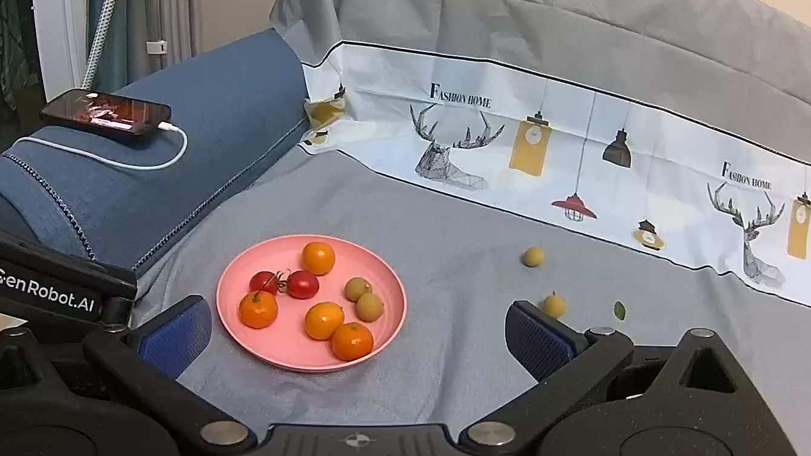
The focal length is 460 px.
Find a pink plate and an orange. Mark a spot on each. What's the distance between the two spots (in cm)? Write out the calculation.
Pink plate: pixel (284, 343), depth ~ 43.5 cm
Orange: pixel (324, 318), depth ~ 43.4 cm
Difference across the image ~ 5.0 cm
Depth difference = 43.5 - 43.4 = 0.1 cm
Distance = sqrt(difference across the image**2 + depth difference**2) = sqrt(5.0**2 + 0.1**2) = 5.0 cm
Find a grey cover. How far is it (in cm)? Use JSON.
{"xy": [631, 25], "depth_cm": 68.2}
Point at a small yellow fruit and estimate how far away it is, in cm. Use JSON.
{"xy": [533, 258], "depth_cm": 57.3}
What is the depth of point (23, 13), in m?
1.481
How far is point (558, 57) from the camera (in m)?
0.732
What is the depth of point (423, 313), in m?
0.496
